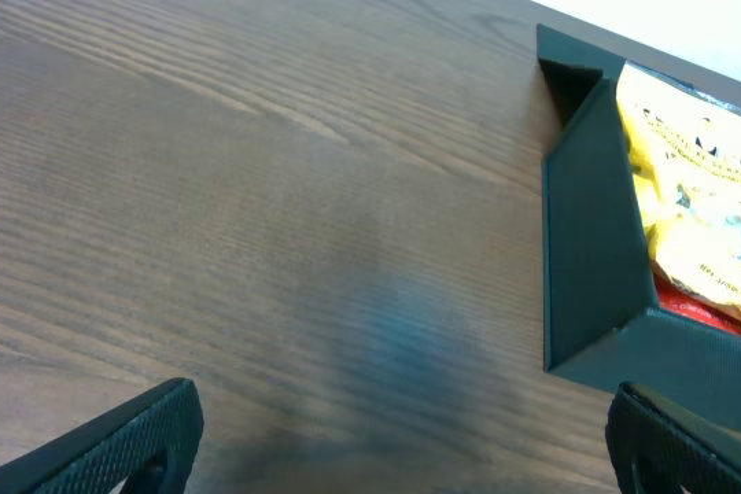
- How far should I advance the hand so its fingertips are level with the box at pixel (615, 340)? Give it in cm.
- 9.2 cm
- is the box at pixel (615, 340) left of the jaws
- no
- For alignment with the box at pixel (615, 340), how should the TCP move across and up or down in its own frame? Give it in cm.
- 9.8 cm right, then 5.5 cm down
